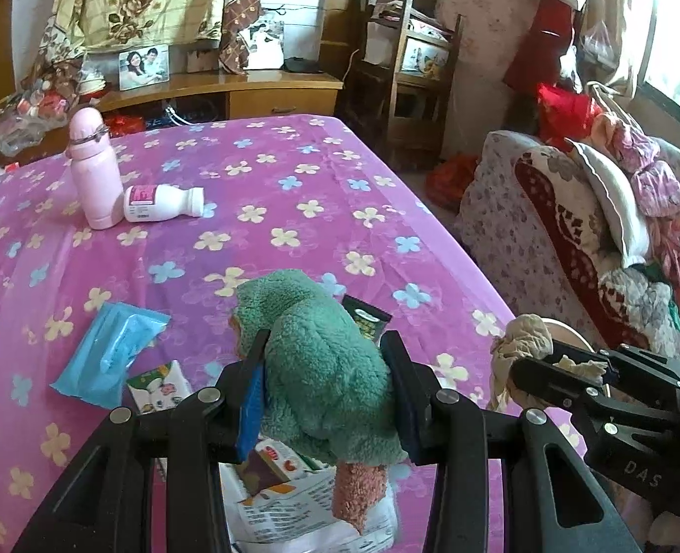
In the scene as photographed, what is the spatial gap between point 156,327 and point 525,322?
295 mm

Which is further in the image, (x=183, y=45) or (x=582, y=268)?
(x=183, y=45)

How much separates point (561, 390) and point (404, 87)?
58.69 inches

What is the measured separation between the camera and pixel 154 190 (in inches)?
12.86

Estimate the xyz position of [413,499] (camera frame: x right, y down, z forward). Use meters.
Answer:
(0.060, 0.179, 0.193)

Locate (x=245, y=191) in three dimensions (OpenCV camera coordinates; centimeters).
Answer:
(-14.1, -12.8, 43.3)

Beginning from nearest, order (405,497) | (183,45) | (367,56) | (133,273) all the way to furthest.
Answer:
1. (405,497)
2. (133,273)
3. (183,45)
4. (367,56)

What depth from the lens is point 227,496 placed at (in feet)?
0.483

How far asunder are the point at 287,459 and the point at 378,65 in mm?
1561

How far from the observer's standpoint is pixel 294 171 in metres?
0.492

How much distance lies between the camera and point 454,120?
1414 mm

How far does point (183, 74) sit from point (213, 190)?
4.183ft

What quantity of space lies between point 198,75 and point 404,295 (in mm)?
1477

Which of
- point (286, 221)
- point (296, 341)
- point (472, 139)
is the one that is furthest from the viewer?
point (472, 139)

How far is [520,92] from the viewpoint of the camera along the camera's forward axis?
1.204 metres

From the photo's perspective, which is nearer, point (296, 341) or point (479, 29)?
point (296, 341)

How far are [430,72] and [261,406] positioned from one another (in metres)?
1.628

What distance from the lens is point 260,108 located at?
121.3 centimetres

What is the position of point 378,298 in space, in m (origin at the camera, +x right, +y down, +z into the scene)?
(0.042, 0.024, 0.332)

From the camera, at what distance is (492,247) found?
3.187ft

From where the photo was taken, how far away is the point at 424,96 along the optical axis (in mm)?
1342

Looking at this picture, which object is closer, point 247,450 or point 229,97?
point 247,450

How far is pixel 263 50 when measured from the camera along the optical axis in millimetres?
1218
